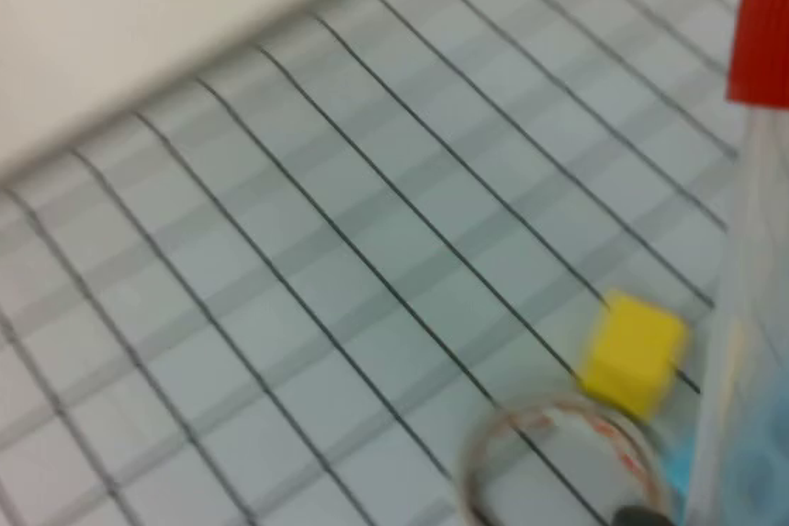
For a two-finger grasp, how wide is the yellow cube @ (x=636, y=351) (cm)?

roughly 3.7 cm

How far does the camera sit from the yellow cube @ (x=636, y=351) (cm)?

roughly 37.9 cm

